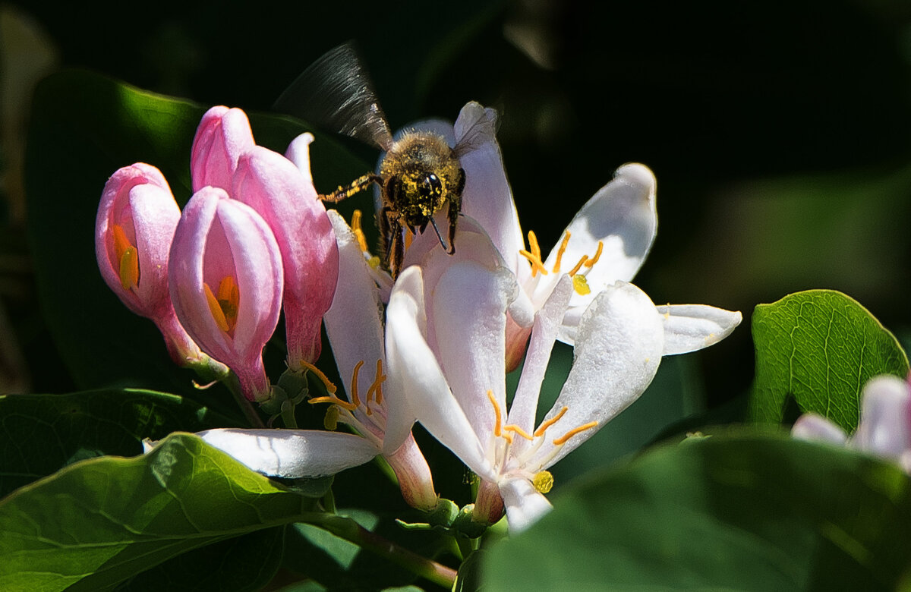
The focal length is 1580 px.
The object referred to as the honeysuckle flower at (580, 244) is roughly 0.9 in long.
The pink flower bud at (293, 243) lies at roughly 3.6 in from the camera.
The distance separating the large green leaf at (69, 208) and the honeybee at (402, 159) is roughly 1.1 in.
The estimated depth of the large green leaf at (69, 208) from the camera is 4.4 in.
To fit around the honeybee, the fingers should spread 0.6 in.
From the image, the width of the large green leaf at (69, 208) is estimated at 0.9 in.
